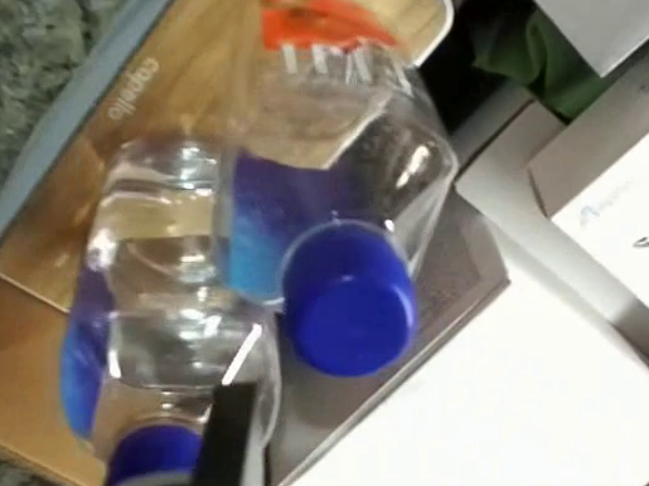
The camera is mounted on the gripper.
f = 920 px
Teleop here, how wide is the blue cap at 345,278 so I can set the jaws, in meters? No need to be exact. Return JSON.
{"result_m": 0.03}
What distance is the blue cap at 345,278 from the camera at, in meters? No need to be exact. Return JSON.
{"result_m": 0.19}
